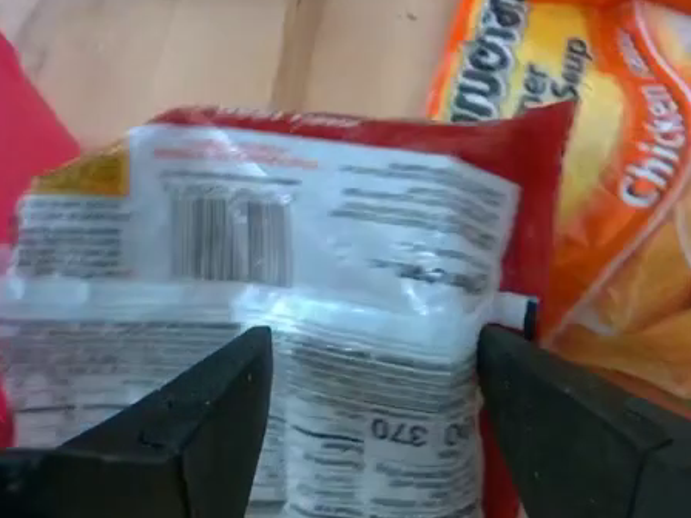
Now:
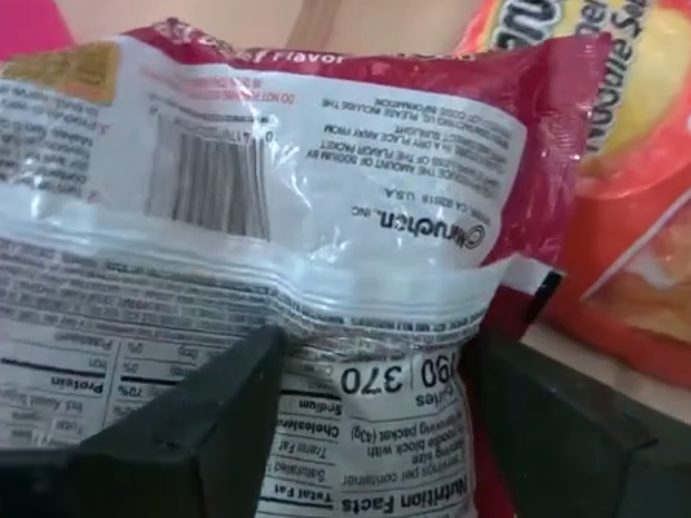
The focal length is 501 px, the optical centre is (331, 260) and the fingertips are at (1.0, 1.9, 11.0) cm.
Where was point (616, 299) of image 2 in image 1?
[571, 344]
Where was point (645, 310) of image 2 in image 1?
[598, 354]
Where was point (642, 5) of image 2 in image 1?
[579, 71]
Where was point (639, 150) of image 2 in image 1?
[579, 216]
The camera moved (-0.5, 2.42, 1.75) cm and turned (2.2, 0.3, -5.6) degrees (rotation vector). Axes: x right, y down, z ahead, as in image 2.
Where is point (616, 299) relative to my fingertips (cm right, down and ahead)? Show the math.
Same point in image 1: (571, 344)
Lens distortion: small
With the camera's turn undone = (571, 344) rotated by (-2.2, -0.3, 5.6) degrees = (559, 387)
Shift in y = 387 - 299 = 88 px
Pixels from centre = 387 - 260 = 127 px
Depth = (focal length × move down - pixels from centre × move ahead) / shift = (501 × 2.42 - 127 × 1.75) / 88 = (1212.42 - 222.25) / 88 = 990.17 / 88 = 11.3 cm
Right of the camera = (x - centre x) × depth / focal length = (616 - 331) × 11.3 / 501 = 6.4 cm
Down from the camera = (y - centre y) × depth / focal length = (299 - 260) × 11.3 / 501 = 0.9 cm
Offset = (right, down, depth) - fingertips = (6.4, 0.9, 11.3) - (1.0, 1.9, 11.0) = (5.4, -1.0, 0.3) cm
Between the fingers? no
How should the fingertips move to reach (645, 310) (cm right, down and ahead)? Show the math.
Same point in image 1: (598, 354)
Lens distortion: small
With the camera's turn undone = (598, 354) rotated by (-2.2, -0.3, 5.6) degrees = (586, 399)
Shift in y = 399 - 310 = 89 px
Pixels from centre = 399 - 260 = 139 px
Depth = (focal length × move down - pixels from centre × move ahead) / shift = (501 × 2.42 - 139 × 1.75) / 89 = (1212.42 - 243.25) / 89 = 969.17 / 89 = 10.9 cm
Right of the camera = (x - centre x) × depth / focal length = (645 - 331) × 10.9 / 501 = 6.8 cm
Down from the camera = (y - centre y) × depth / focal length = (310 - 260) × 10.9 / 501 = 1.1 cm
Offset = (right, down, depth) - fingertips = (6.8, 1.1, 10.9) - (1.0, 1.9, 11.0) = (5.8, -0.8, -0.1) cm
Between the fingers? no
